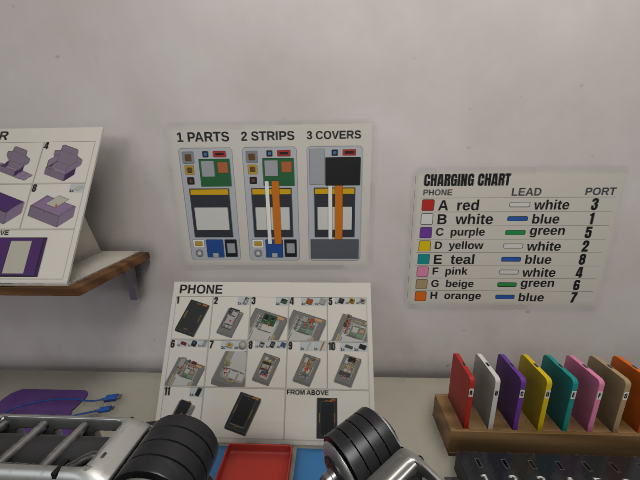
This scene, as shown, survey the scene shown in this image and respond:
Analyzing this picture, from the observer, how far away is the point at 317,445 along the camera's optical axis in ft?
1.813

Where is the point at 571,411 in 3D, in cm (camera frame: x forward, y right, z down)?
(50.6, 42.9, 29.3)

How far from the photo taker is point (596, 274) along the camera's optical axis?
0.651 m

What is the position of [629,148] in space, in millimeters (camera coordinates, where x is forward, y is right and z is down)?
(587, 612, -181)

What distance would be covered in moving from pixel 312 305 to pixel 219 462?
31.6 centimetres

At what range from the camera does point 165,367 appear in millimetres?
596

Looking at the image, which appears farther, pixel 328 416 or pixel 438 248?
pixel 438 248

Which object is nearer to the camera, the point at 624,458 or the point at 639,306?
the point at 624,458

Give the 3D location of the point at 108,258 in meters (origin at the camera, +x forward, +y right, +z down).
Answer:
(0.629, -0.448, 0.039)

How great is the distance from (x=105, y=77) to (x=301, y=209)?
0.469 m

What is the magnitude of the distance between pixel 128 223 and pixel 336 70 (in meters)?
0.555

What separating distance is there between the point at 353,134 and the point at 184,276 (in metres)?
0.498

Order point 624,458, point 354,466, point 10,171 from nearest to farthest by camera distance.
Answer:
point 354,466, point 624,458, point 10,171

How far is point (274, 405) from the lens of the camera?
0.569 meters

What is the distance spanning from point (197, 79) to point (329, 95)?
26.3 cm

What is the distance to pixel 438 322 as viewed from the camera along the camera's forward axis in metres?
0.701

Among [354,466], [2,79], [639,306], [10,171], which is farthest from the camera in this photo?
[639,306]

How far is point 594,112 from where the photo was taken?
57.3cm

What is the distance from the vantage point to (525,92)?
569 millimetres

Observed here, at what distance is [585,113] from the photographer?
1.883 ft

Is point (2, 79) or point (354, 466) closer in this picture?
point (354, 466)

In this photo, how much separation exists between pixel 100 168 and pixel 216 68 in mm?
331

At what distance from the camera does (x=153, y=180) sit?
64.2 centimetres
